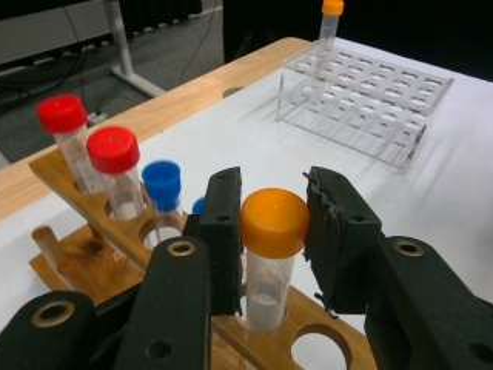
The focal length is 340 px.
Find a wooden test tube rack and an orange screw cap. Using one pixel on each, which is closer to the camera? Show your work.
Wooden test tube rack: pixel (94, 258), depth ≈ 23.7 cm
Orange screw cap: pixel (275, 221), depth ≈ 8.8 cm
Depths: 8.8 < 23.7
Answer: orange screw cap
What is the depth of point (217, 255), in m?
0.077
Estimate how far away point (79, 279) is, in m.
0.172
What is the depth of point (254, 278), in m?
0.100
